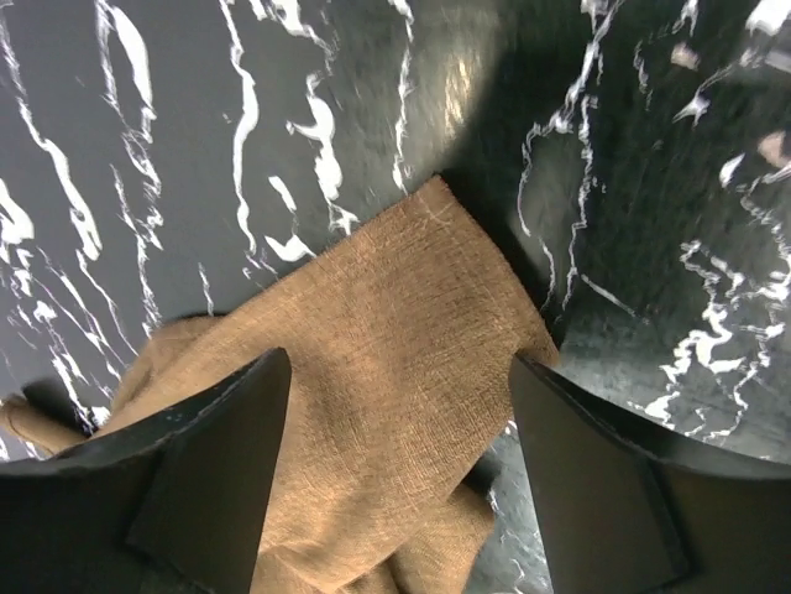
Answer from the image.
Query: How far away is the olive-brown soft cloth napkin at column 402, row 327 from the hand's fingertips in mm? Answer in a sentence.
Result: The olive-brown soft cloth napkin at column 402, row 327 is located 13 millimeters from the end effector's fingertips.
